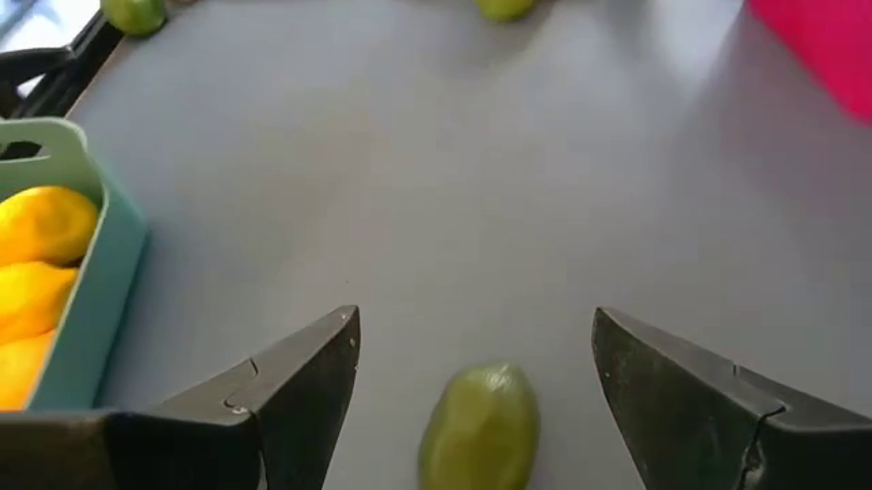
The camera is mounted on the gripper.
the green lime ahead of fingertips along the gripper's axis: 52 mm.
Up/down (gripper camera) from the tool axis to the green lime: Down.
